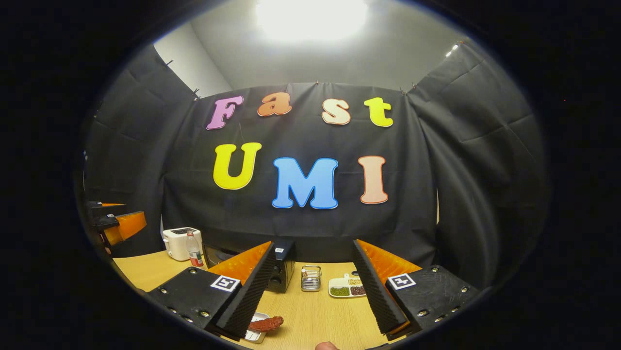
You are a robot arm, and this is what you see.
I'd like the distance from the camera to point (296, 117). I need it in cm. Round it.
90 centimetres
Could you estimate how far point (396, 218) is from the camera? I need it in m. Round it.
0.75 metres
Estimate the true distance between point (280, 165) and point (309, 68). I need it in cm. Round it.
184 centimetres
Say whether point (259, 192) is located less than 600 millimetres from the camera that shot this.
no
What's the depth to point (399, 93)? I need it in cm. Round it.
100 centimetres
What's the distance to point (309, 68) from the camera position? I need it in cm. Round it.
164 centimetres
